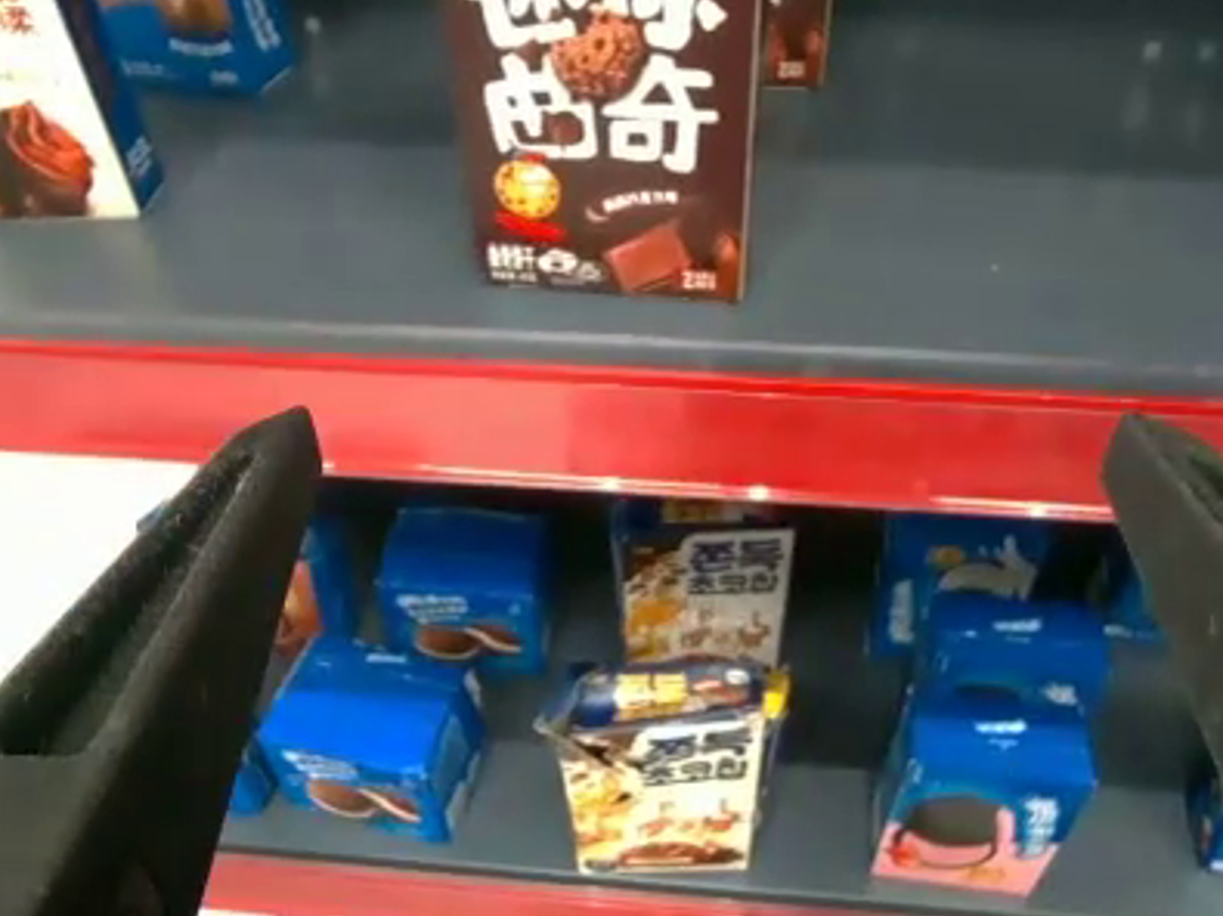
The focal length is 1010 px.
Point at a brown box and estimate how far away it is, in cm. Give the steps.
Pixel: (602, 20)
Edge pixels: (459, 117), (753, 117)
Span in the image = 753 − 459 = 294 px
Real span ≈ 8.8 cm
Depth = focal length × real span ÷ span in the image = 1010 × 8.8 ÷ 294 = 30.2 cm
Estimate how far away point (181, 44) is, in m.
0.44
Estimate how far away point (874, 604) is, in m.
0.71
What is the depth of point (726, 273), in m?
0.33
